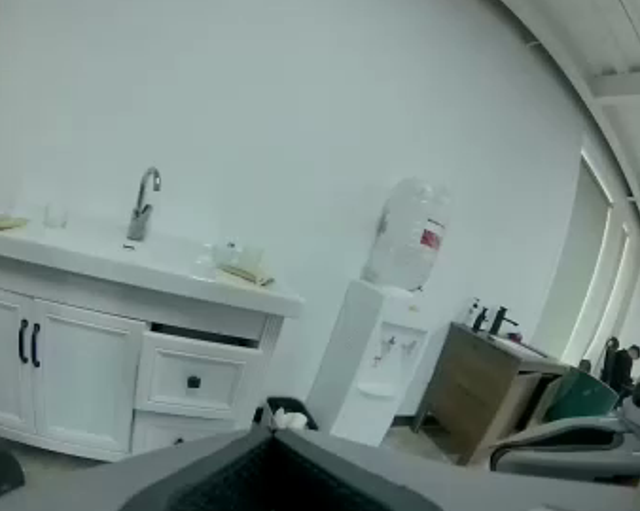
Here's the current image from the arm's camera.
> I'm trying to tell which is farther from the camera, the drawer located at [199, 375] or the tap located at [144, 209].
tap
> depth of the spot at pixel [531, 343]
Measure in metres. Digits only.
2.08
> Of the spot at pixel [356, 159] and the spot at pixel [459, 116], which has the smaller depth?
spot at pixel [356, 159]
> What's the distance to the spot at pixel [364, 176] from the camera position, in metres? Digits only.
1.25
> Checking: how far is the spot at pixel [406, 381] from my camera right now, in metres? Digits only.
1.16
